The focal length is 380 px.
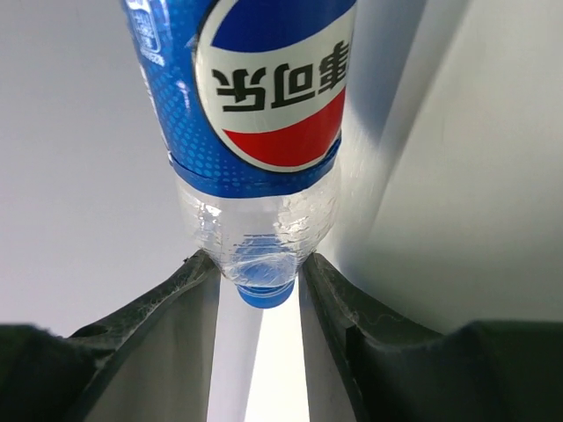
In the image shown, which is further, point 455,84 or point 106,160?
point 106,160

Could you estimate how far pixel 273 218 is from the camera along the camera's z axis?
117mm

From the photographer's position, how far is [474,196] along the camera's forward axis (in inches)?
2.85

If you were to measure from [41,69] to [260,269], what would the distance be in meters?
0.142

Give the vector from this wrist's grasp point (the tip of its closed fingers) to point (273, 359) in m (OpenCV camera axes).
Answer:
(0.002, 0.082, 0.109)

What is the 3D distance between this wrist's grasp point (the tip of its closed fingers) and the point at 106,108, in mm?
116

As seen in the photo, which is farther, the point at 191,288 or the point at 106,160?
the point at 106,160

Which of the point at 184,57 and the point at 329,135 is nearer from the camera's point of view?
the point at 184,57

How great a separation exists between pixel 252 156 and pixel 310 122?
0.017 meters

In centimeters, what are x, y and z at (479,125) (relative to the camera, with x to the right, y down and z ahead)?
(3.7, -1.6, 7.1)

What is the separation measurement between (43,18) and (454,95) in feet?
0.566

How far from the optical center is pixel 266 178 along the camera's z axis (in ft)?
0.344

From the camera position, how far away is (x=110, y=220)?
0.788ft

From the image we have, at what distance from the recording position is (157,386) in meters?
0.061

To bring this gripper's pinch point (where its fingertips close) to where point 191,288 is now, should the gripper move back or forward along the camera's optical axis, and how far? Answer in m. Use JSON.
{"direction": "back", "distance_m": 0.050}

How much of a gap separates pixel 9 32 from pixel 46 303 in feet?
0.652

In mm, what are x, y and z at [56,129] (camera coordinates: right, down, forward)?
(-118, -43, 194)

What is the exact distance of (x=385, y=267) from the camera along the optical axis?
10.7cm

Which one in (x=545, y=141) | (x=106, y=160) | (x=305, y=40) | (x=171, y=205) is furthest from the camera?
(x=171, y=205)

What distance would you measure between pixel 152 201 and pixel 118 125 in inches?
2.16

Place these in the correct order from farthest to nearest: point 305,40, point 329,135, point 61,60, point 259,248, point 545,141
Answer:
point 61,60
point 259,248
point 329,135
point 305,40
point 545,141

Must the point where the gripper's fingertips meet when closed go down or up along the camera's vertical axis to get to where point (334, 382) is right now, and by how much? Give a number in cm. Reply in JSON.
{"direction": "down", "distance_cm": 1.7}

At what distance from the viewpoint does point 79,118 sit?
0.632 ft

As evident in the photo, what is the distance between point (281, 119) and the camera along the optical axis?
0.091 meters

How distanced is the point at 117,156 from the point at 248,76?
0.506 feet

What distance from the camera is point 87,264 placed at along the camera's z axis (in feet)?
0.856

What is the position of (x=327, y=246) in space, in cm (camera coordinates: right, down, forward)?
(1.8, 1.4, 15.1)
